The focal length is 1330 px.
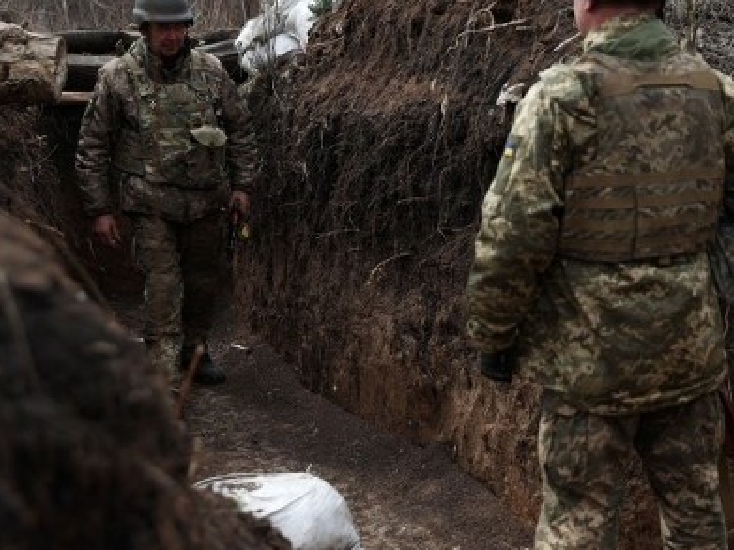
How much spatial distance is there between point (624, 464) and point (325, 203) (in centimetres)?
347

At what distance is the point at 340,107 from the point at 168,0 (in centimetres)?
102

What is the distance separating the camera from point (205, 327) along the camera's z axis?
25.3 ft

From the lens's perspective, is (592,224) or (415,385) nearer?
(592,224)

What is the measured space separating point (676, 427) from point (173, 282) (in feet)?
12.7

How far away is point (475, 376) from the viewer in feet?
18.9

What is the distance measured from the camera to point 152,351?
729 cm

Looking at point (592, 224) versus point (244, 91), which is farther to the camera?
point (244, 91)

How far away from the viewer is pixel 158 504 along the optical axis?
236cm

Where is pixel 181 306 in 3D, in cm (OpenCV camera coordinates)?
(-103, 18, 739)

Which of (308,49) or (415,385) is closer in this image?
(415,385)

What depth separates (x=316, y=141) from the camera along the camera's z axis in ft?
23.4

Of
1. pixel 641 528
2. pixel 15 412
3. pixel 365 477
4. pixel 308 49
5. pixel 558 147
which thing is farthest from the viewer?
pixel 308 49

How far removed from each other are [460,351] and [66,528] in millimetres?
3815

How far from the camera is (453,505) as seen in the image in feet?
18.6

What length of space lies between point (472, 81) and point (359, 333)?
5.12 feet

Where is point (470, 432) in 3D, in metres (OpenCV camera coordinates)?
(0.45, 0.69, 5.78)

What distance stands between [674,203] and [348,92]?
3.37 metres

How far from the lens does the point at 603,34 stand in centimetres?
385

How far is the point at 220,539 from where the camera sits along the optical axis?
304cm

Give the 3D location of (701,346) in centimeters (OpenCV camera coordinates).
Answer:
(98, 21, 387)

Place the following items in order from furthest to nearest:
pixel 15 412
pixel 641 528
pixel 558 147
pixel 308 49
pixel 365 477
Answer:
pixel 308 49
pixel 365 477
pixel 641 528
pixel 558 147
pixel 15 412

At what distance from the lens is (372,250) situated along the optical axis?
21.8ft
